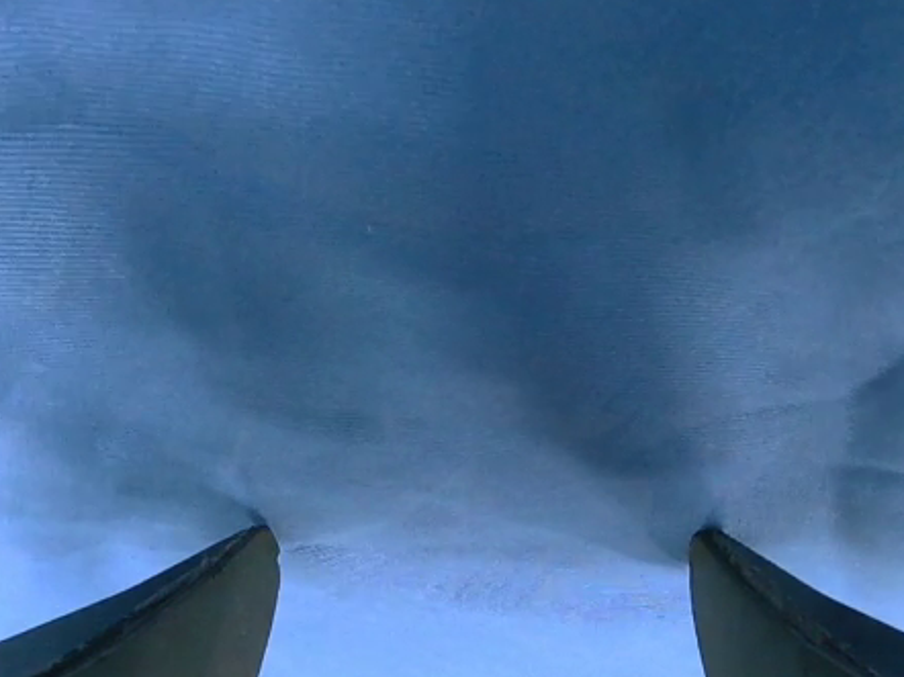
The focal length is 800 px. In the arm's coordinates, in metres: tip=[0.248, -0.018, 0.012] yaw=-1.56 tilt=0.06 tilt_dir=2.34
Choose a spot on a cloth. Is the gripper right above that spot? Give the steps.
Cloth: at (491, 271)
Going straight down, the gripper lands at: (481, 539)
Offset right in the picture ~ 0.004 m
Offset up in the picture ~ 0.067 m
Picture right, in the arm's axes = (cos(yaw), sin(yaw)) = (cos(-1.56), sin(-1.56)) = (0.011, -1.000)
Picture up, in the arm's axes = (-sin(yaw), cos(yaw)) = (1.000, 0.011)
Move = offset right * picture right + offset up * picture up = 0.004 * (0.011, -1.000) + 0.067 * (1.000, 0.011) = (0.067, -0.003) m
Goal = tip + move = (0.248, -0.018) + (0.067, -0.003) = (0.315, -0.021) m
Distance to move = sqrt(0.067**2 + (-0.003)**2) = 0.067 m
Lined up (within 0.02 m)? 0.067 >= 0.02, so no
